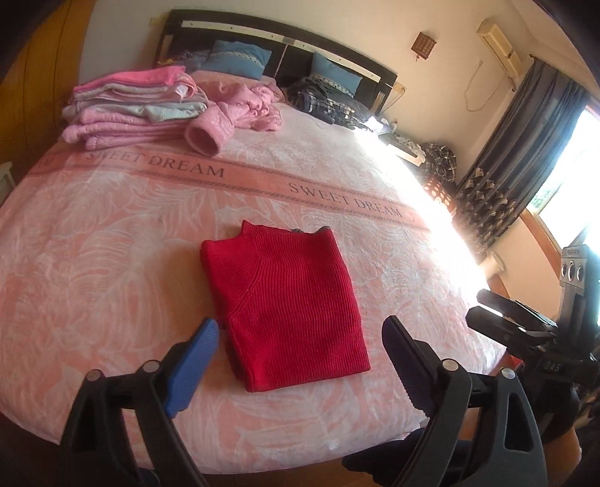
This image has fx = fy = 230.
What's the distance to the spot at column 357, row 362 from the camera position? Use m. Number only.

0.321

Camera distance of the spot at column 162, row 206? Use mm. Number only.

392

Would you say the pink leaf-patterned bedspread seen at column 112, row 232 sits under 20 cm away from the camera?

No

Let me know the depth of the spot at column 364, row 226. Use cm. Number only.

60.7

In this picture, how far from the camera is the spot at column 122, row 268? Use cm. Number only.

28.4

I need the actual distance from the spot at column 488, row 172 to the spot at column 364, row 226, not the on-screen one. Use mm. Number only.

2591

